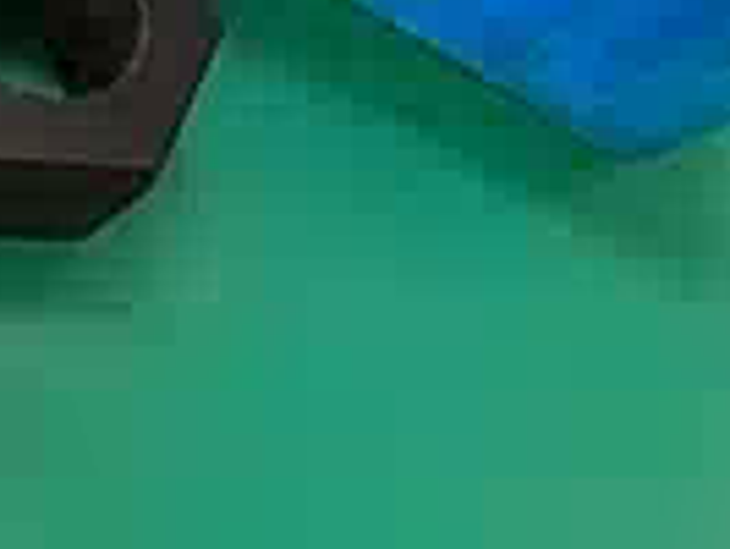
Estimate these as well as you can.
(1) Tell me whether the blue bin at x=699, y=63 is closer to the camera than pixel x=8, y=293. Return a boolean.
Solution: false
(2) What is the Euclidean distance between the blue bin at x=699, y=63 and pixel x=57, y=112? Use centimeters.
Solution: 21.3 cm
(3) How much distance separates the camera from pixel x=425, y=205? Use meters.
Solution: 0.389 m
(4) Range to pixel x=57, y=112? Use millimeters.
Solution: 265 mm
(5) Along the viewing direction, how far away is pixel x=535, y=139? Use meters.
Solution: 0.427 m
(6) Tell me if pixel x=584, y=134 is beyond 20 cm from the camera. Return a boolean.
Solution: true
